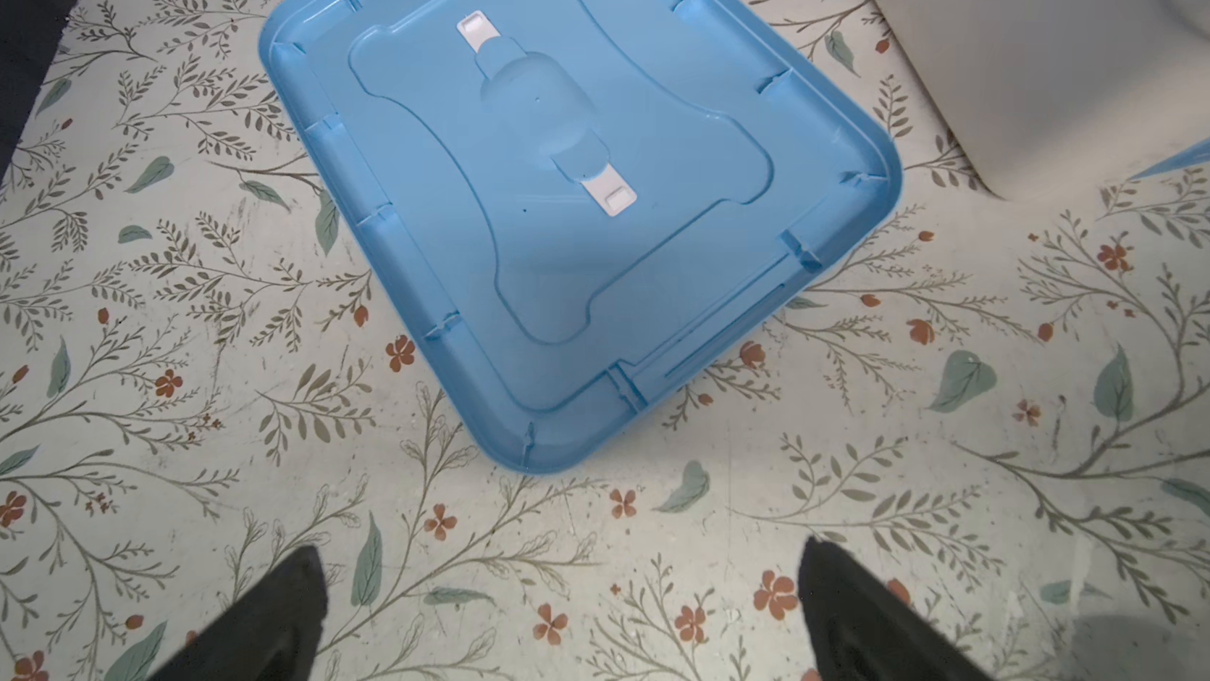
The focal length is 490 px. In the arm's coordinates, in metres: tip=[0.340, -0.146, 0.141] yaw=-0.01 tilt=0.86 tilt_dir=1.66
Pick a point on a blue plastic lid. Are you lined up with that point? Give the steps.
Blue plastic lid: at (582, 159)
Spot straight below the gripper: (589, 538)
Error right in the image ~ 0.000 m
Error up in the image ~ 0.176 m
Image right, in the arm's axes = (cos(yaw), sin(yaw)) = (cos(-0.01), sin(-0.01)) = (1.000, -0.010)
Image up, in the arm's axes = (-sin(yaw), cos(yaw)) = (0.010, 1.000)
Move = error right * image right + error up * image up = 0.000 * (1.000, -0.010) + 0.176 * (0.010, 1.000) = (0.002, 0.176) m
Goal = tip + move = (0.340, -0.146) + (0.002, 0.176) = (0.342, 0.030) m
Distance to move = sqrt(0.002**2 + 0.176**2) = 0.176 m
Lined up (within 0.02 m)? 0.176 >= 0.02, so no
